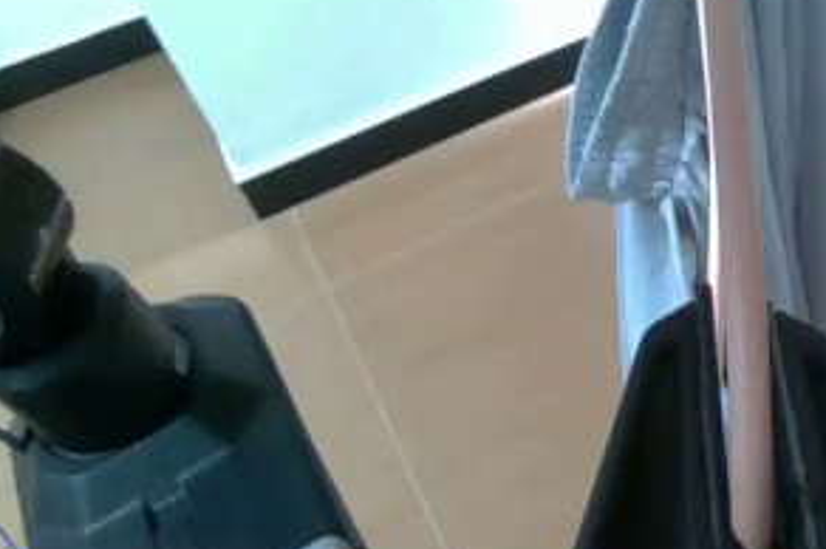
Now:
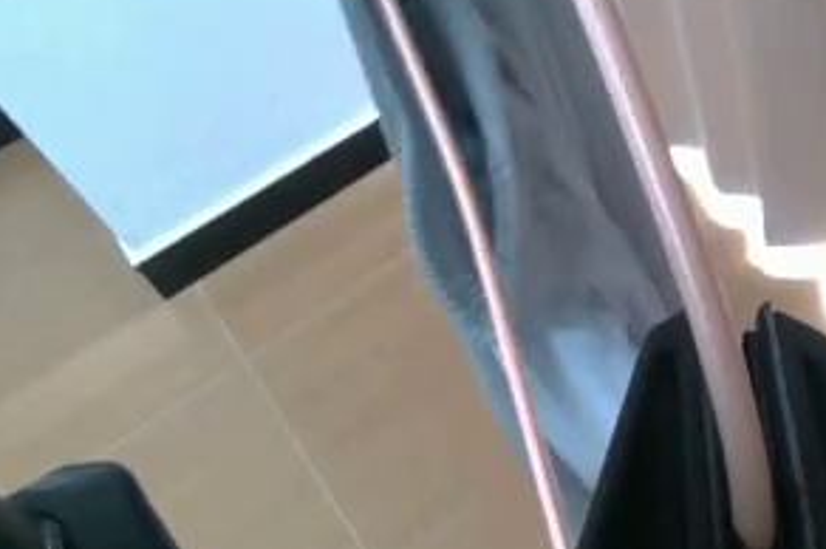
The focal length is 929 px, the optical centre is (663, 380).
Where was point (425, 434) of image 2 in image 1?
[486, 377]
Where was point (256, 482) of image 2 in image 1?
[321, 398]
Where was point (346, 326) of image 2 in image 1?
[427, 267]
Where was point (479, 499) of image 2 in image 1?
[528, 444]
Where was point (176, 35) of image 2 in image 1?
out of view
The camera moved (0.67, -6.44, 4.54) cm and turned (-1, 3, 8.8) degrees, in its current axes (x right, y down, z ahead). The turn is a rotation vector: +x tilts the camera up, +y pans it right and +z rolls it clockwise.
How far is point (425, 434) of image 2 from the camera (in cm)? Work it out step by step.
Same point in image 1: (486, 377)
Lens distortion: small
With the camera's turn undone = (486, 377) rotated by (1, -3, -8.8) degrees = (436, 392)
Parallax in y = 392 - 434 = -42 px
Pixels from centre = 392 - 380 = 12 px
Depth = (focal length · move down - pixels from centre · move ahead) / parallax = (929 · (-6.44) - 12 · 4.54) / (-42) = (-5982.76 - 54.48) / (-42) = -6037.24 / (-42) = 143.7 cm
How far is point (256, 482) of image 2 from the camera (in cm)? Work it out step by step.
Same point in image 1: (321, 398)
Lens distortion: small
With the camera's turn undone = (321, 398) rotated by (1, -3, -8.8) degrees = (271, 439)
Parallax in y = 439 - 482 = -43 px
Pixels from centre = 439 - 380 = 59 px
Depth = (focal length · move down - pixels from centre · move ahead) / parallax = (929 · (-6.44) - 59 · 4.54) / (-43) = (-5982.76 - 267.86) / (-43) = -6250.62 / (-43) = 145.4 cm
